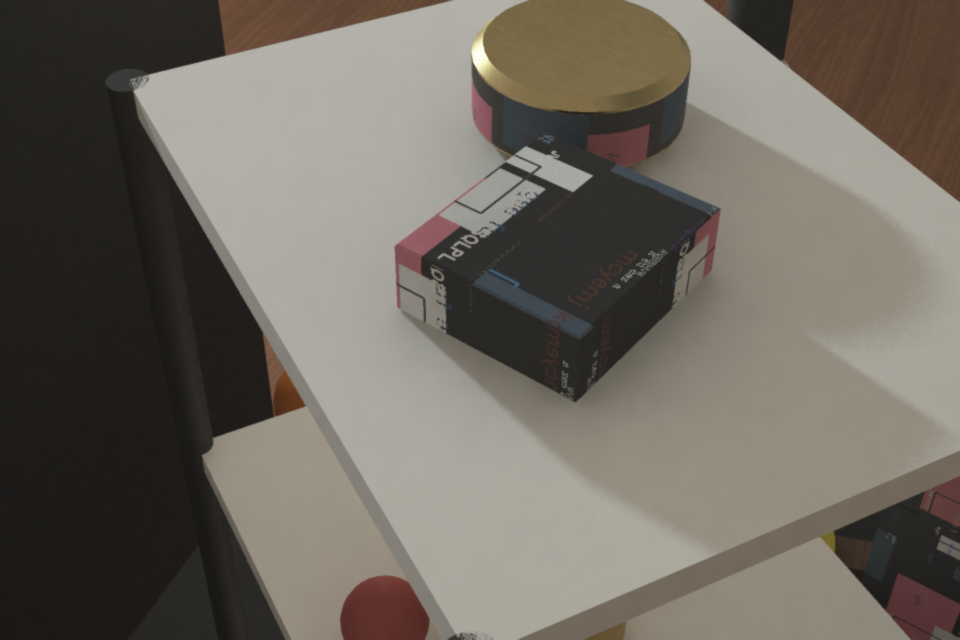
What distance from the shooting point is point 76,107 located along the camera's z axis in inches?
46.07

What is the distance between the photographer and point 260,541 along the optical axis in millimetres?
678

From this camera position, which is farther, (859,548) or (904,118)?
(904,118)

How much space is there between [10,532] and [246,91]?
803 millimetres

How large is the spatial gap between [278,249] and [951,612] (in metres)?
0.513

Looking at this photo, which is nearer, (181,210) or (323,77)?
(323,77)

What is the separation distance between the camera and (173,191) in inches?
53.19

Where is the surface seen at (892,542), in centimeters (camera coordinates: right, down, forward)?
(24.2, 13.0, 81.3)

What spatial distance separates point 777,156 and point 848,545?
1.567ft

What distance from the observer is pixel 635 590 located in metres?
0.385

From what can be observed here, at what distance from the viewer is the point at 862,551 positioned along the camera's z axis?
94.0 centimetres

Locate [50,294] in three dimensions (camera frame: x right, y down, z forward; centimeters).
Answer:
(-37.4, -2.2, 120.8)

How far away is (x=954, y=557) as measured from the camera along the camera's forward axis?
31.10 inches

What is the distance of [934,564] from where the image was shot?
80.3 centimetres

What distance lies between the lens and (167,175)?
52.48 inches

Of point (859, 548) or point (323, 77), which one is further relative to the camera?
point (859, 548)

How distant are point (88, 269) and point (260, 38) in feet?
5.205
